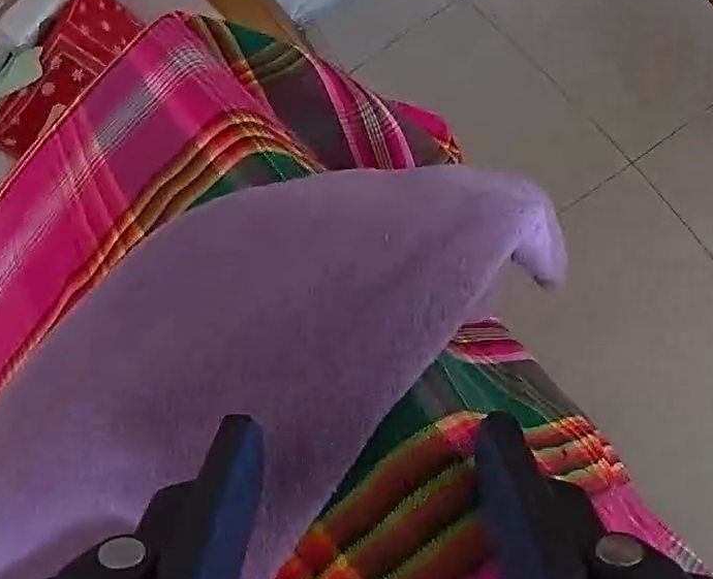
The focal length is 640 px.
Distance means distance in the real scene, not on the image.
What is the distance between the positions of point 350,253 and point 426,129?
32.6 centimetres

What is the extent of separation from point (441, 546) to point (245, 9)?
1.214 m

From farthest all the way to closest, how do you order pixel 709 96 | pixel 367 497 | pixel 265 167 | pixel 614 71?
pixel 614 71, pixel 709 96, pixel 265 167, pixel 367 497

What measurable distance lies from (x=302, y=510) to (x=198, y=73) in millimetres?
179

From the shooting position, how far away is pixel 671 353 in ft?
2.446

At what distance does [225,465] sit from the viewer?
0.324 feet

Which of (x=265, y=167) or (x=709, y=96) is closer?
(x=265, y=167)

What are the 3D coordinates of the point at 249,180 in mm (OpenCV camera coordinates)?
(-32, -33, 187)

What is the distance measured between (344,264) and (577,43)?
106.4 centimetres

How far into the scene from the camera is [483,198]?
0.495 ft

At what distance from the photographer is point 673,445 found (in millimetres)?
697

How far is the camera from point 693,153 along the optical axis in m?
0.835

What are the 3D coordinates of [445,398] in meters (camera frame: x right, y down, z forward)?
(0.018, 0.022, 0.126)

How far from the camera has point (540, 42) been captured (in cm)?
107.4

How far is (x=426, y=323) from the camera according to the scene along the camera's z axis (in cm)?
13.3

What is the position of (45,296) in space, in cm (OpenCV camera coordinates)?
(-12.0, 0.4, 22.4)

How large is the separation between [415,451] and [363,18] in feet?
4.625

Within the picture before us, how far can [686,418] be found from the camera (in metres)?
0.702

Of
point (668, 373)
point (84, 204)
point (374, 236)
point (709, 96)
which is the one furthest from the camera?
point (709, 96)

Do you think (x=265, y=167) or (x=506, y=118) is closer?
(x=265, y=167)

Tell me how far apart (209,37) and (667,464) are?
69.8 cm

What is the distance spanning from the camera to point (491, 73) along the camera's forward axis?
110.2cm
